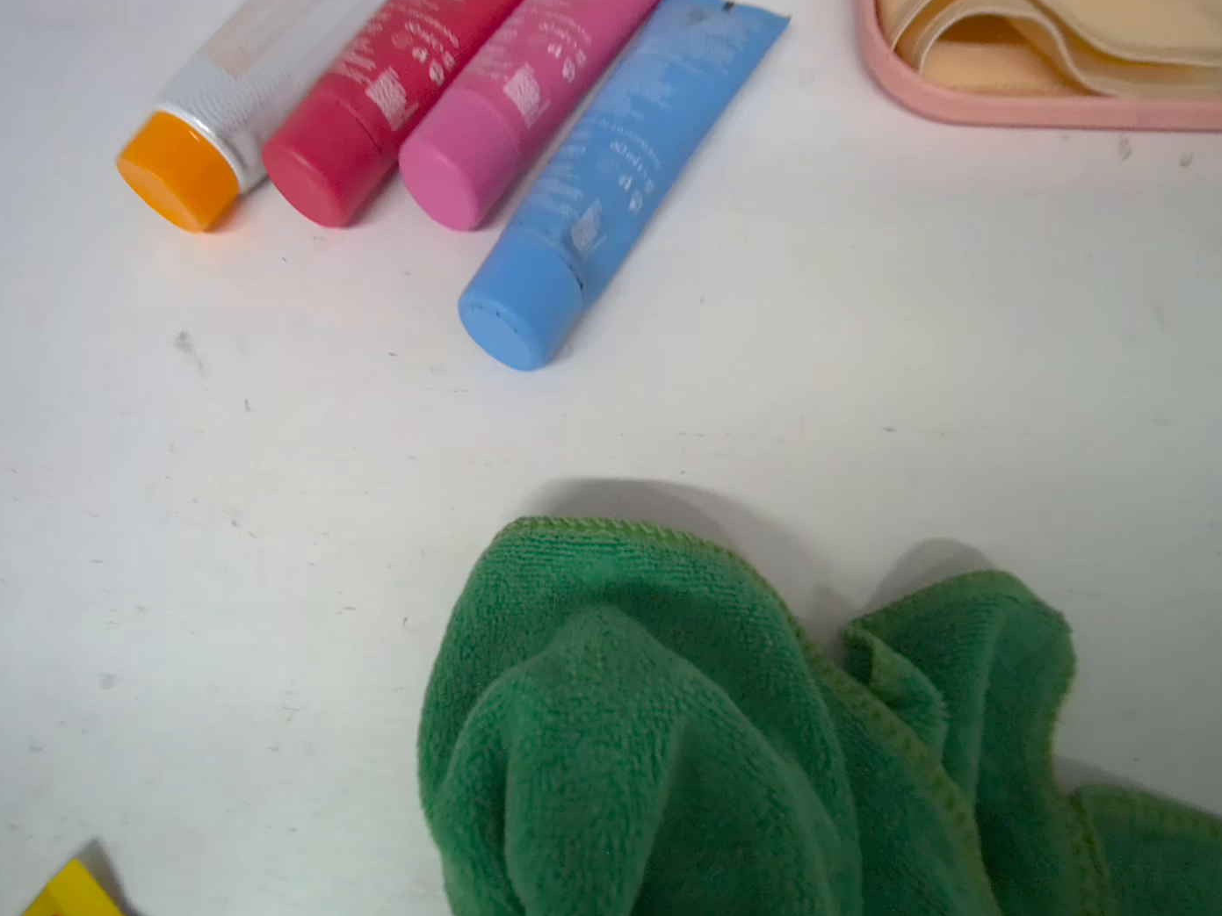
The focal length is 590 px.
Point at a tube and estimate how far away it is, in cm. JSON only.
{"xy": [703, 44], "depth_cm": 18.3}
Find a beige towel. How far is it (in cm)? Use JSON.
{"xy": [1131, 32], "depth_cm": 17.9}
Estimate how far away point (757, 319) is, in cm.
17.0
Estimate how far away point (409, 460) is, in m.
0.163
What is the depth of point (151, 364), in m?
0.176
